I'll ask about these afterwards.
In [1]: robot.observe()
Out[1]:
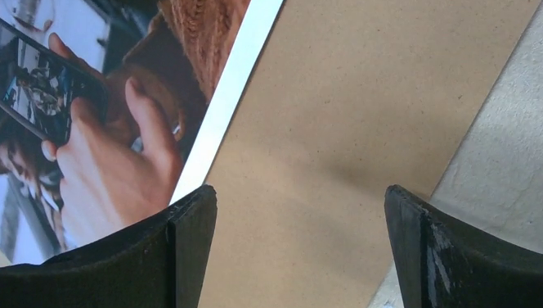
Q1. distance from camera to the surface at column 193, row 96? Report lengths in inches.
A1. 8.3 in

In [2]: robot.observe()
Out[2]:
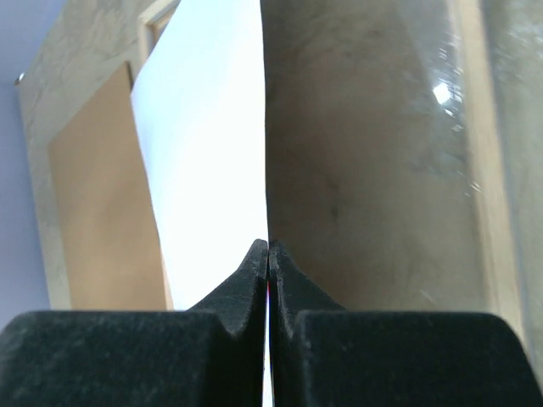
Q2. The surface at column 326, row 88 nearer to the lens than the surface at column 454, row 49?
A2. nope

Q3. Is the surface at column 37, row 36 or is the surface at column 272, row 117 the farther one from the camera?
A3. the surface at column 37, row 36

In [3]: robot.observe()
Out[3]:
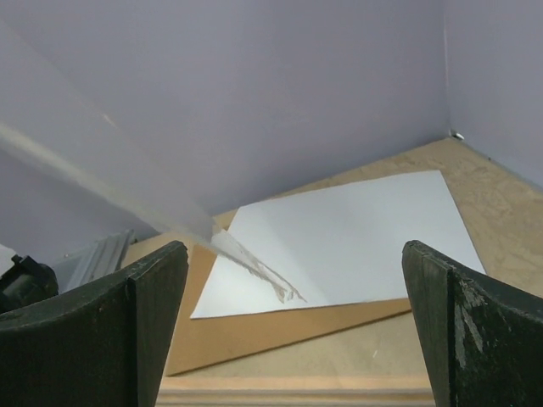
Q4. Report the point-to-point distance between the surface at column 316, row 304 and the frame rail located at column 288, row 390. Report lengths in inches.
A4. 4.6 in

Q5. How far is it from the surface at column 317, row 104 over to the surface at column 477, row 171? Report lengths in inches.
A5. 12.7 in

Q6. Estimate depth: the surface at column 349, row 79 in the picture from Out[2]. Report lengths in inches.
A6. 10.8 in

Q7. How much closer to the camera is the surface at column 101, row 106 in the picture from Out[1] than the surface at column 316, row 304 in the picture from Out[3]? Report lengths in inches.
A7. 8.8 in

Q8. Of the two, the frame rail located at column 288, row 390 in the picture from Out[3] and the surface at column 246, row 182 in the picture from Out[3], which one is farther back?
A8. the surface at column 246, row 182 in the picture from Out[3]

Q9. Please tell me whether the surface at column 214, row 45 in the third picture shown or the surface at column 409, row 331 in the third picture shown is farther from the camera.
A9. the surface at column 214, row 45 in the third picture shown

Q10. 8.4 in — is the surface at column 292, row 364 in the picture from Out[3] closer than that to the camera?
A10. nope

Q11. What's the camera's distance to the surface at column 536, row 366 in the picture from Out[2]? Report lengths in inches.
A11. 8.0 in

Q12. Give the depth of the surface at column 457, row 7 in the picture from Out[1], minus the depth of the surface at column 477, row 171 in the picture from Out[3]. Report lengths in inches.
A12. -18.8 in

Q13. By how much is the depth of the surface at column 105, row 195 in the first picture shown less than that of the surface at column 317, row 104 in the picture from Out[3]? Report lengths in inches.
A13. 18.2 in

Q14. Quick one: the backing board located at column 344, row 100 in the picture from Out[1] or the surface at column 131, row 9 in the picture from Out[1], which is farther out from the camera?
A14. the surface at column 131, row 9 in the picture from Out[1]

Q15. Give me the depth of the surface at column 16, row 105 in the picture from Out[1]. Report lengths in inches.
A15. 11.8 in

